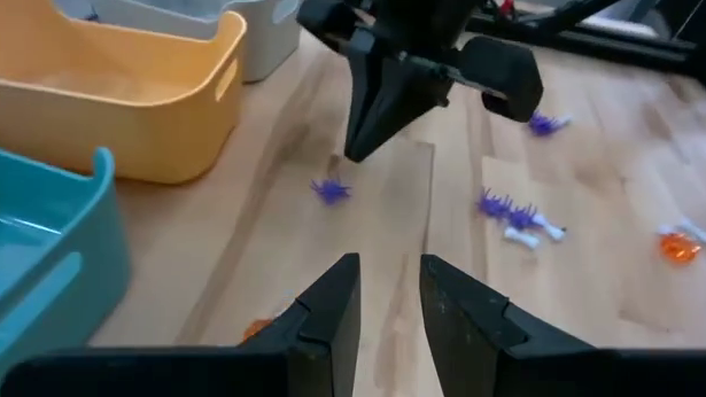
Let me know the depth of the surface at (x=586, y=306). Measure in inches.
About 9.5in.
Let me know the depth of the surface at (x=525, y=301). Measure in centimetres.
About 23.9cm.
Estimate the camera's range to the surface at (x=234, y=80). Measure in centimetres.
About 28.8cm.
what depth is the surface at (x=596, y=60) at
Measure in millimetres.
About 515mm.
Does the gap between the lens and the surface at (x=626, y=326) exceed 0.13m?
Yes.
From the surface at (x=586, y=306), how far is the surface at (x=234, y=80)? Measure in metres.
About 0.298m.
